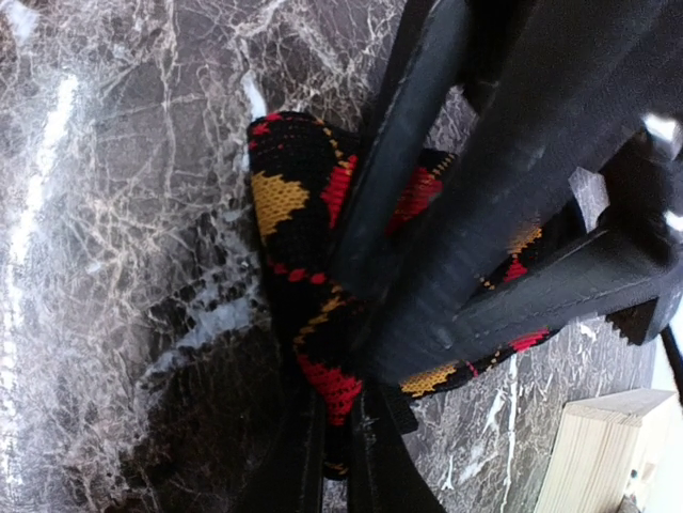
The point at column 53, row 322 — depth? [inches]

2.4 inches

Find the distance between the point at column 34, row 286 and the point at column 460, row 336. [inches]

3.4 inches

How much depth separates the point at column 616, row 170 from the point at column 170, row 348? [inches]

1.1 inches

Is the point at column 460, row 336 farther from the camera than the point at column 219, row 157?

no

Could you estimate how far the point at column 34, row 286 is from the camera? [inches]

2.4 inches

Range to the point at column 258, row 425? [inches]

3.4 inches

Straight-line distance, the point at column 170, row 348 to the point at column 258, row 425? [inches]

1.2 inches

